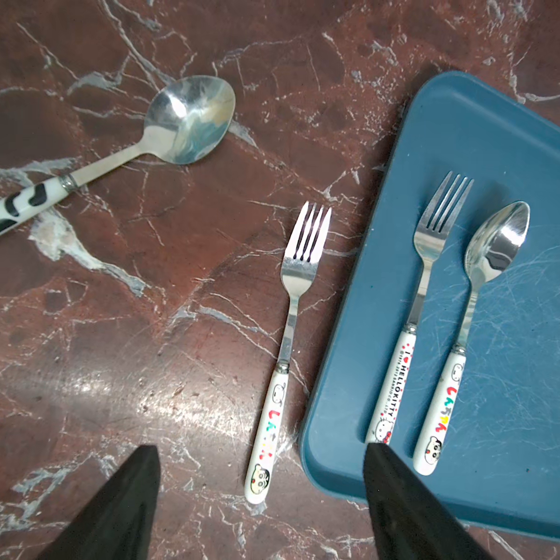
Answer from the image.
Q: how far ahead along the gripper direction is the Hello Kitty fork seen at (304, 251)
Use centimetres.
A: 12.2 cm.
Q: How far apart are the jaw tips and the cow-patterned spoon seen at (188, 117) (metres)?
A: 0.142 m.
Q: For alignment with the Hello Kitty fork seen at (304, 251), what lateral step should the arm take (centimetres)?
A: 2.7 cm right.
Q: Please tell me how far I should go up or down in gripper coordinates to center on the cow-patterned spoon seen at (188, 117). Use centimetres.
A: 8.5 cm up.
